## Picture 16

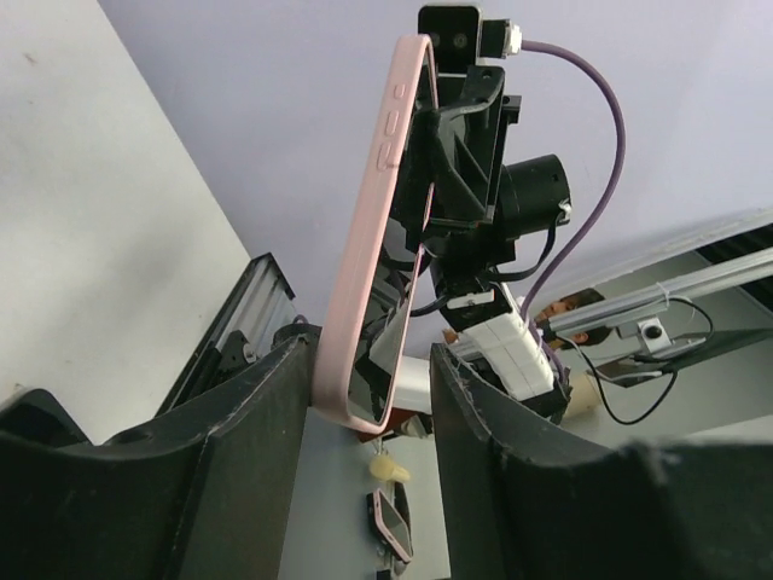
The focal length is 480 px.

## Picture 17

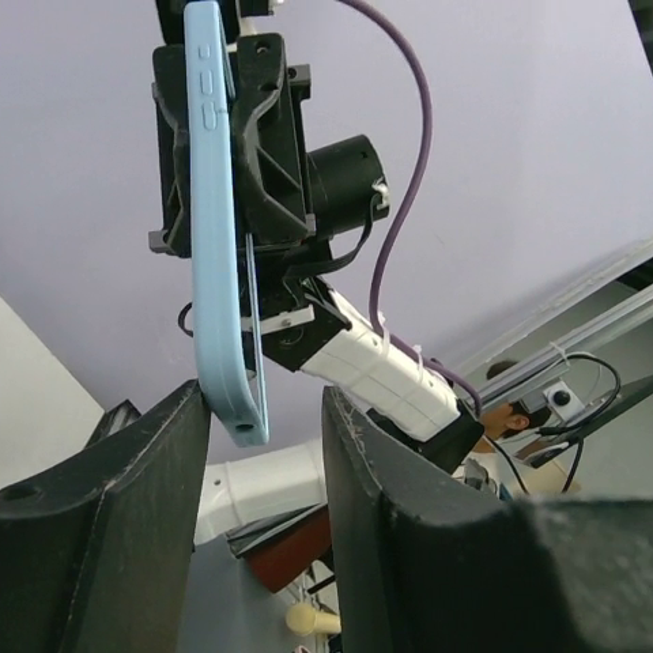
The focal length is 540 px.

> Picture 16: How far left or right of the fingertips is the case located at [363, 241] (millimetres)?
I'd say 2 millimetres left.
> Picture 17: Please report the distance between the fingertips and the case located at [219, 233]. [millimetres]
That's about 46 millimetres.
